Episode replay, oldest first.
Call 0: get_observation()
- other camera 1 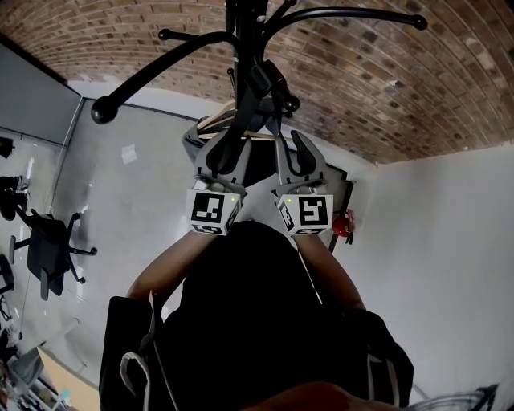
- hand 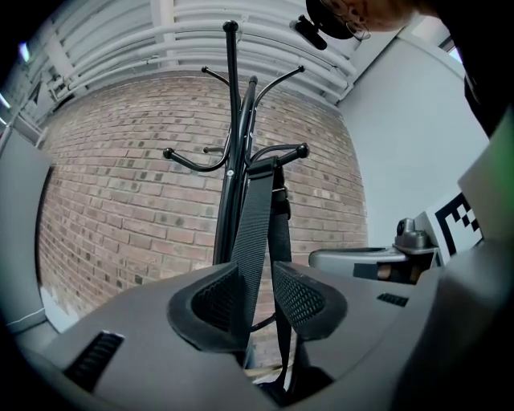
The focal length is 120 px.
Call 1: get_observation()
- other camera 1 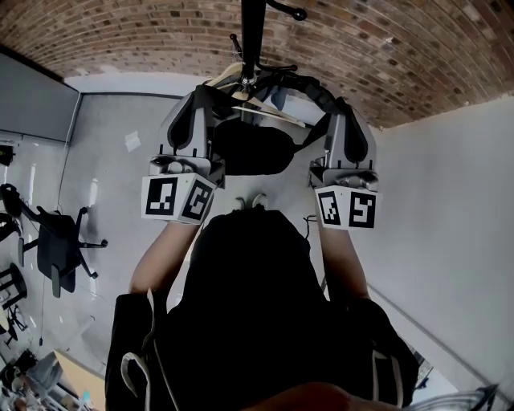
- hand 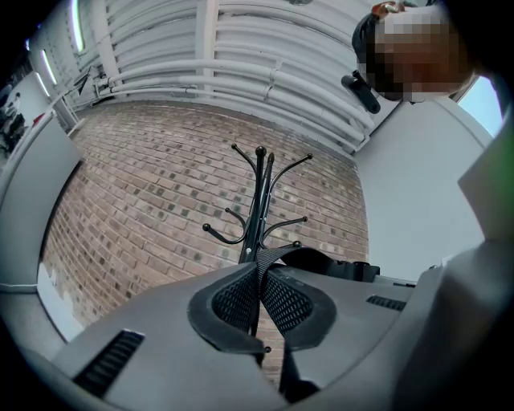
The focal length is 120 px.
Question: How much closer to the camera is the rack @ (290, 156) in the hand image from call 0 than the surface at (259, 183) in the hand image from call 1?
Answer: 86 mm.

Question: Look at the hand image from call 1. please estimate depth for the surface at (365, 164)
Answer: 1005 mm.

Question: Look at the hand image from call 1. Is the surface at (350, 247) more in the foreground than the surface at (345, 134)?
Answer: Yes.

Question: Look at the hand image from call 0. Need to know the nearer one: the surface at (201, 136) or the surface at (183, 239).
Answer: The surface at (183, 239).

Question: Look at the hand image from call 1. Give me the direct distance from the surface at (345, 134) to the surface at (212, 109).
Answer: 1317 mm.

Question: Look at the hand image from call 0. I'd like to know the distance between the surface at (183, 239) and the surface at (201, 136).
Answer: 497 mm.

